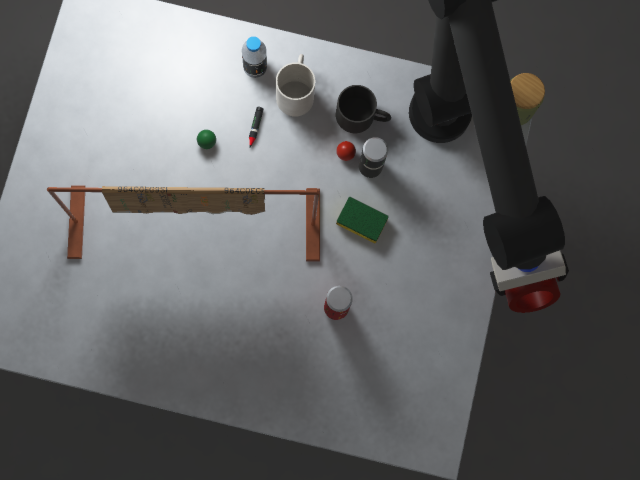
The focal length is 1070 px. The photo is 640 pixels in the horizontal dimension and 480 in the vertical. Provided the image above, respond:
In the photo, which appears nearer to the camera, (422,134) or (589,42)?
(422,134)

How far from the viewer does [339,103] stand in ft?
7.716

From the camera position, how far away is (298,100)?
226.5cm

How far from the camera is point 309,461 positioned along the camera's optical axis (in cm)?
286.5

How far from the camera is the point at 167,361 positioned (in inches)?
88.44

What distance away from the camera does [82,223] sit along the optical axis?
2290 mm

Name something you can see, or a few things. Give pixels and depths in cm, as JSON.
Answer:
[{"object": "sponge", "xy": [362, 220], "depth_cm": 229.2}, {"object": "can", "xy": [338, 302], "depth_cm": 214.9}]

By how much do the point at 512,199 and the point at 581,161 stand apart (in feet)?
4.035

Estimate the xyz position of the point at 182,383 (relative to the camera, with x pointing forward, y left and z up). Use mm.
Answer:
(2238, 287, -300)

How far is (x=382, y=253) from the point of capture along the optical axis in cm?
231.0

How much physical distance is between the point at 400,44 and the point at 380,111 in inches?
34.33

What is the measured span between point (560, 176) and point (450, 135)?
0.825 m

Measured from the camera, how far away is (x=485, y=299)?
2297 millimetres

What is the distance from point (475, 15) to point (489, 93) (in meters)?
0.138

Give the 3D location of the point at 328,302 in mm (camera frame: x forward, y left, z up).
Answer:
(2150, -17, -125)

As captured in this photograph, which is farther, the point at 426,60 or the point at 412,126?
the point at 426,60

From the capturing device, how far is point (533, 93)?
226.6 cm

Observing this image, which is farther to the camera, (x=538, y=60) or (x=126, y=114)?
(x=538, y=60)
